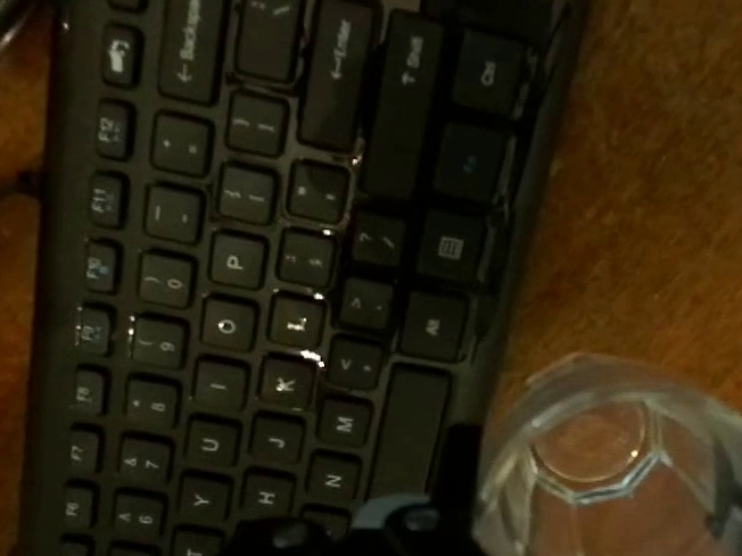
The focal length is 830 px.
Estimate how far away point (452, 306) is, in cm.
24.2
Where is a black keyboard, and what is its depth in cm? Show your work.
Pixel: (306, 115)
Edge pixels: (35, 339), (498, 371)
Size in pixels = √((498 - 35)² + (371 - 339)²) = 464 px
True size ≈ 13.5 cm
Depth = focal length · true size / size in pixels = 830 · 13.5 / 464 = 24.1 cm
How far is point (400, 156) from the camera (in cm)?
22.8
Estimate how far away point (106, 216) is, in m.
0.23
